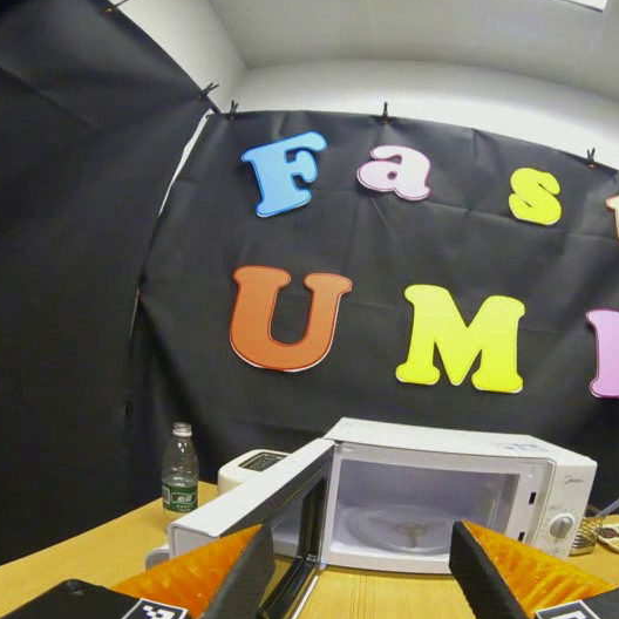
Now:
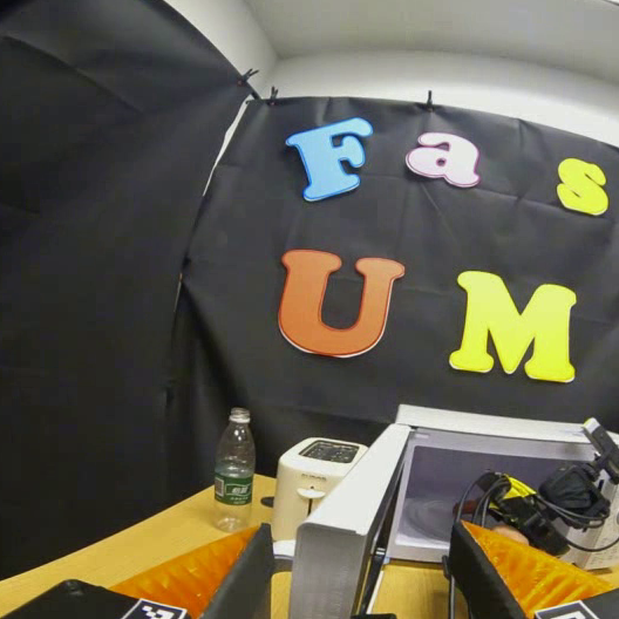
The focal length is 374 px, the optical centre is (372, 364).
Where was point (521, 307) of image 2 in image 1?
[468, 319]
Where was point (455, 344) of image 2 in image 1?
[402, 357]
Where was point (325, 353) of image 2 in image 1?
[274, 367]
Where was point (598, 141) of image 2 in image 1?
[554, 149]
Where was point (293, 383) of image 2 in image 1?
[244, 397]
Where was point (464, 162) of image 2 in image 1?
[415, 175]
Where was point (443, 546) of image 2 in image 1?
[379, 554]
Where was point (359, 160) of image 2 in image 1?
[311, 174]
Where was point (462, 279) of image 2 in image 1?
[409, 293]
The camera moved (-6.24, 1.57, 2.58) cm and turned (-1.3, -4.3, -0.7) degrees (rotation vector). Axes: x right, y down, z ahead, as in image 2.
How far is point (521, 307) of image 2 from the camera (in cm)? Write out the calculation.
Match in image 1: (468, 319)
Lens distortion: too large to triangulate
Depth ≈ 93.3 cm
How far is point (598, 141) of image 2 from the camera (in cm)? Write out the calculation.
Match in image 1: (554, 149)
Lens distortion: too large to triangulate
Depth ≈ 97.4 cm
